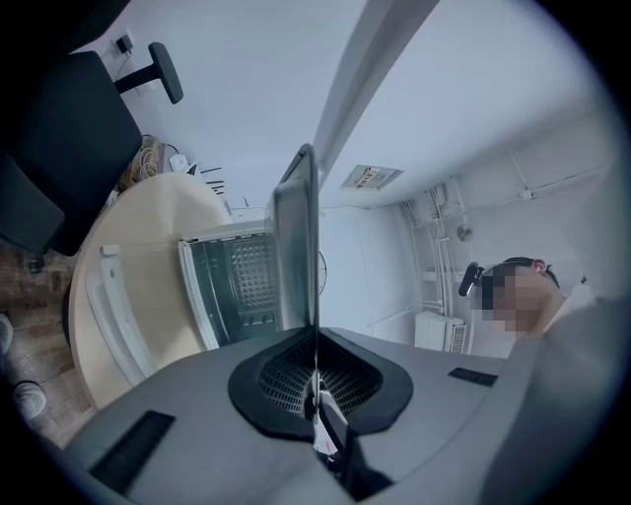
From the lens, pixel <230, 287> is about 0.5 metres away.
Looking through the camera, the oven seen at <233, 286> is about 0.5 metres away.
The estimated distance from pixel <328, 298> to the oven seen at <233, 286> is 1.6 metres.
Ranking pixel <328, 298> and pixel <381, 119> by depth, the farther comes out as pixel <328, 298>.
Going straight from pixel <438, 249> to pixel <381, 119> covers 1.9 metres.
